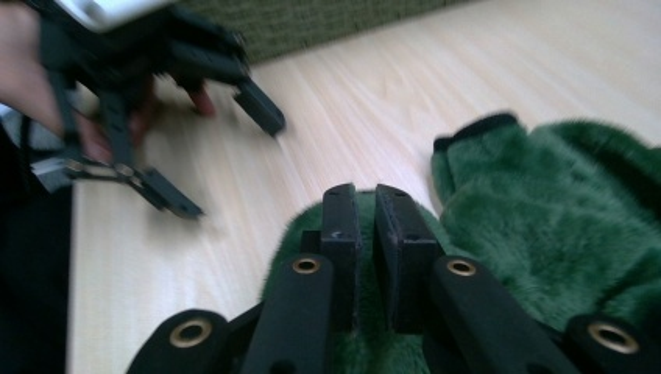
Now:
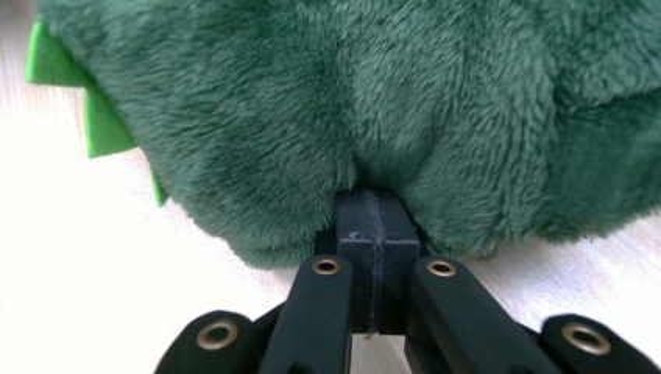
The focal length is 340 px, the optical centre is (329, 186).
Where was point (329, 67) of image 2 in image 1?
moved
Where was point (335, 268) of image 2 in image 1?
on the gripper
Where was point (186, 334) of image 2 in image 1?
on the gripper
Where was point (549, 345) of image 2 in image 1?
on the gripper
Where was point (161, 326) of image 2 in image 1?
out of view
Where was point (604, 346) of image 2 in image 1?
on the gripper
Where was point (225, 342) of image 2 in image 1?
on the gripper
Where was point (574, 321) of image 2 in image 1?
on the gripper
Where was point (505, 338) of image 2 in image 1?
on the gripper
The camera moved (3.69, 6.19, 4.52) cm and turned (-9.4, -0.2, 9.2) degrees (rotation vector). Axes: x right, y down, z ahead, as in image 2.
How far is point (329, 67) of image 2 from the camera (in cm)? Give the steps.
In image 1: it moved, so can't triangulate
Estimated depth ≈ 8.6 cm
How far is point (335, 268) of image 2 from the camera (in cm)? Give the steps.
In image 1: it moves with the camera, so can't triangulate
Estimated depth ≈ 6.9 cm
